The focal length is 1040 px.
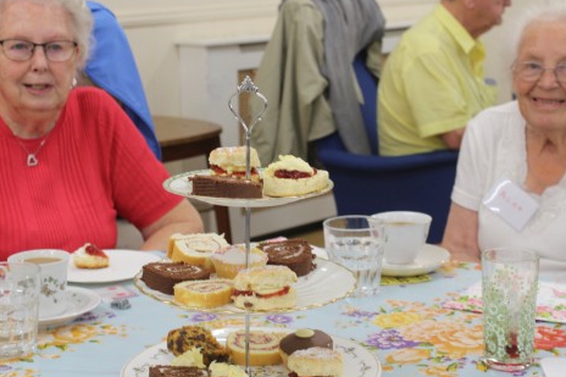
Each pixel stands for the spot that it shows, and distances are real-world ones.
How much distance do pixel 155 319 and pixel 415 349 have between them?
444mm

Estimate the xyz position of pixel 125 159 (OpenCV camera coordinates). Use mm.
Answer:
(-376, -70, 2489)

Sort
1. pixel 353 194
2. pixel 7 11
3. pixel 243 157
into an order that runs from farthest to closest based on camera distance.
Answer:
pixel 353 194
pixel 7 11
pixel 243 157

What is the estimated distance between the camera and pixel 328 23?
158 inches

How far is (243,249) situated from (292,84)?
2.64 m

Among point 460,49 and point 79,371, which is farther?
point 460,49

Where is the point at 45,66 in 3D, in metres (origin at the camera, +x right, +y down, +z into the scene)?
(-0.54, -0.28, 2.39)

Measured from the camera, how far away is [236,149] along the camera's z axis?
1.47 metres

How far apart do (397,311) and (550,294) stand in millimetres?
283

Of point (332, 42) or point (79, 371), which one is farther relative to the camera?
point (332, 42)

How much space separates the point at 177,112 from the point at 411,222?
296 cm

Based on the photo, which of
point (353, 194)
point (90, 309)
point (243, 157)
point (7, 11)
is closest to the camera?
point (243, 157)

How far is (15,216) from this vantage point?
231cm

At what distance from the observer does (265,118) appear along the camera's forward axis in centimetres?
414

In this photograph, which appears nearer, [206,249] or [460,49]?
[206,249]

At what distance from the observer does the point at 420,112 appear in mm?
3865

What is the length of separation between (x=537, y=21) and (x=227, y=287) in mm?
1364

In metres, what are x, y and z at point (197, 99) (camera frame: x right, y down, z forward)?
(-0.39, -0.41, 4.74)

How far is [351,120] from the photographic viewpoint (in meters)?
4.03

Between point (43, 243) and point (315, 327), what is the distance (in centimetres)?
87

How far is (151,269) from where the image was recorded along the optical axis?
144cm

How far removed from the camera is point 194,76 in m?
4.73

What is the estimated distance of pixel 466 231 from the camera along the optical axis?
8.05 feet
